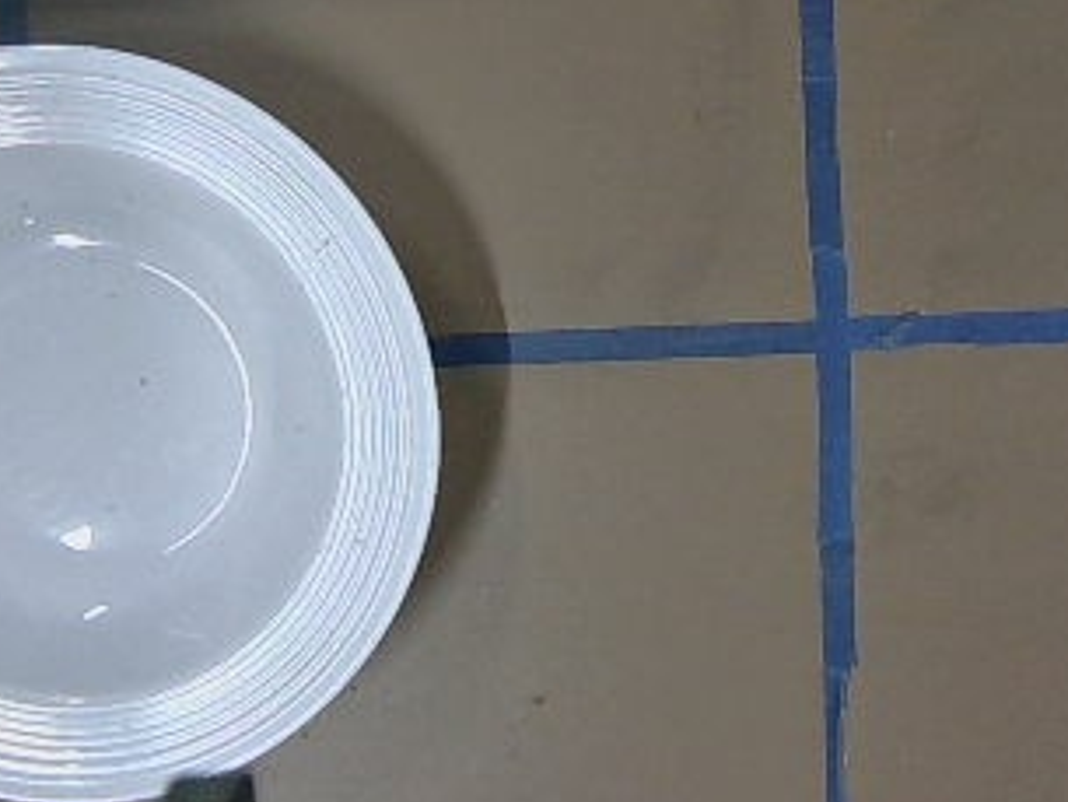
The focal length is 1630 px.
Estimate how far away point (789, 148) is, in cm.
49.0
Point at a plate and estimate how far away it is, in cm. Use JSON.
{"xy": [61, 390], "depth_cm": 50.1}
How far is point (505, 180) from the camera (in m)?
0.495
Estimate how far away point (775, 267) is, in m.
0.493
